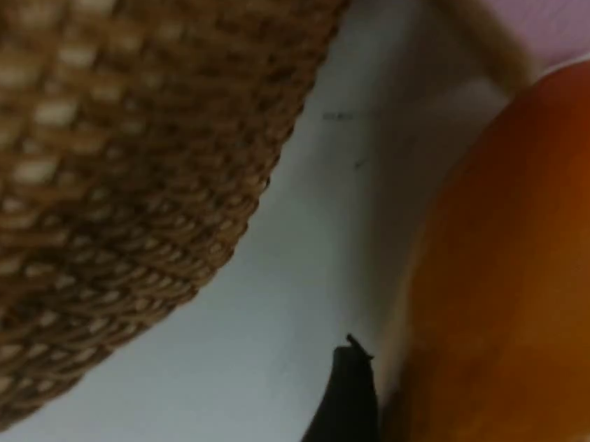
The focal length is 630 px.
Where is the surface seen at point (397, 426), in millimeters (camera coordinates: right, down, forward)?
(18, 35, 108)

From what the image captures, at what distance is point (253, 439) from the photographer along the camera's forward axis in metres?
0.195

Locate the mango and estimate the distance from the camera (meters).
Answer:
(567,267), 0.095 meters

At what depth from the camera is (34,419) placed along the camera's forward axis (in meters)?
0.224

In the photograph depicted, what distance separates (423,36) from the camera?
151 millimetres

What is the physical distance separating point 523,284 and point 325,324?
87 mm

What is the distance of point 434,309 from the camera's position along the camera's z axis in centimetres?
10.6

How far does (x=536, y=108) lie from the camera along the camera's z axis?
104 millimetres

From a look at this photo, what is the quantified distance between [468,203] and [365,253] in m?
0.064

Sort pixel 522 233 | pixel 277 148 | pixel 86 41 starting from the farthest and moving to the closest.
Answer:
pixel 277 148, pixel 522 233, pixel 86 41

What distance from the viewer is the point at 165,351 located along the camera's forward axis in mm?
198

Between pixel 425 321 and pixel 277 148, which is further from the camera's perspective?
pixel 277 148

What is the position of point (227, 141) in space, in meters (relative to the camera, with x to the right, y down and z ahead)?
(-0.012, -0.015, 0.117)

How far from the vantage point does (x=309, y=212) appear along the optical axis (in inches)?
6.73

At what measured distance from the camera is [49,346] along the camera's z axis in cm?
10.4

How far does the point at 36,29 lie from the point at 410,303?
0.074 metres

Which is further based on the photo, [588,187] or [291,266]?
[291,266]
